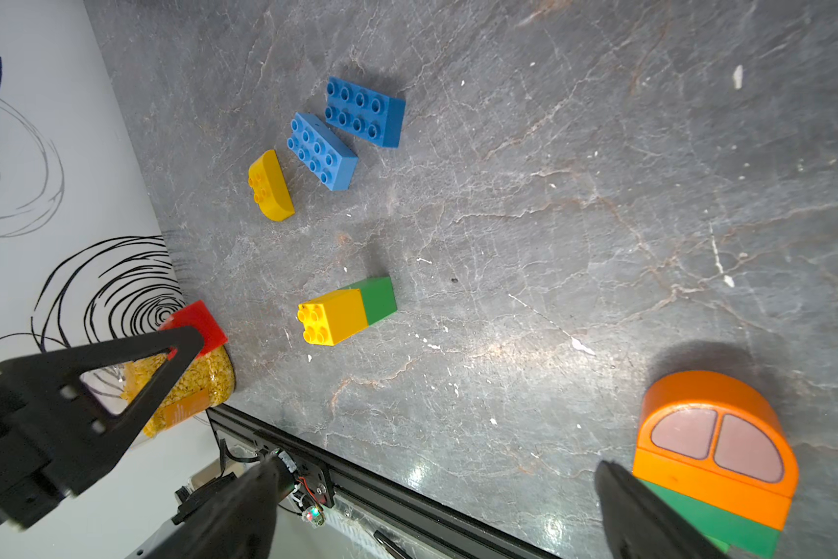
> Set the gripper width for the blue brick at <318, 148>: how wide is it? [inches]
~1.4 inches.
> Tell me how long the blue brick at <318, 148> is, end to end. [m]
~0.070 meters.
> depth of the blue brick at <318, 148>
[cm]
~28.2 centimeters.
